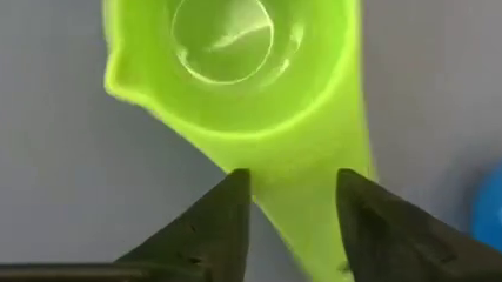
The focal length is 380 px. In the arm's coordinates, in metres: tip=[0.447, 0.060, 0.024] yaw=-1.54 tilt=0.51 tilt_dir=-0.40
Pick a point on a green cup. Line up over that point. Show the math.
Green cup: pixel (232, 44)
Going straight down, the gripper lands at: (294, 185)
Gap right in the picture ≈ -0.016 m
Gap up in the picture ≈ 0.046 m
Picture right, in the arm's axes = (cos(yaw), sin(yaw)) = (cos(-1.54), sin(-1.54)) = (0.031, -1.000)
Picture up, in the arm's axes = (-sin(yaw), cos(yaw)) = (1.000, 0.031)
Move = gap right * picture right + gap up * picture up = -0.016 * (0.031, -1.000) + 0.046 * (1.000, 0.031) = (0.046, 0.017) m
Target = tip + move = (0.447, 0.060) + (0.046, 0.017) = (0.493, 0.077) m
Length of the move = sqrt(0.046^2 + 0.017^2) = 0.049 m
Lined up to begin with (within 0.02 m)? 0.049 >= 0.02, so no
